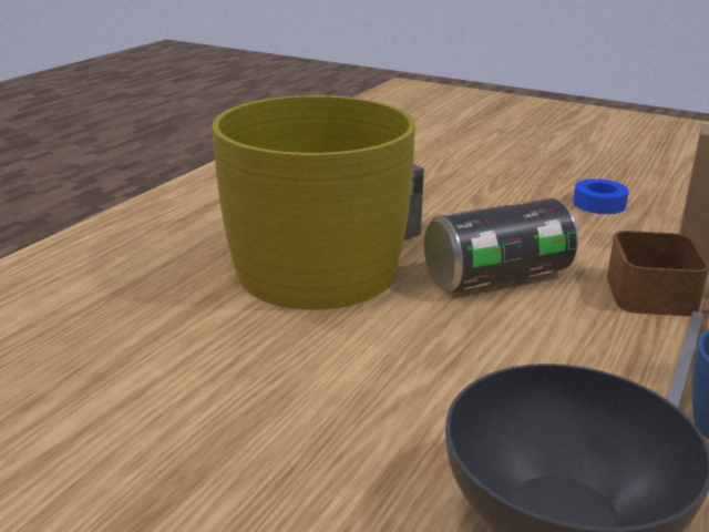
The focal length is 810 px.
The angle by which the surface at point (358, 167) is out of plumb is 0°.
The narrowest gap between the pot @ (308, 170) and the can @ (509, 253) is 17 mm.
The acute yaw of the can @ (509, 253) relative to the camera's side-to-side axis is 22°.
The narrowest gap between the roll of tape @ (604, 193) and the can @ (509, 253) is 128 mm.
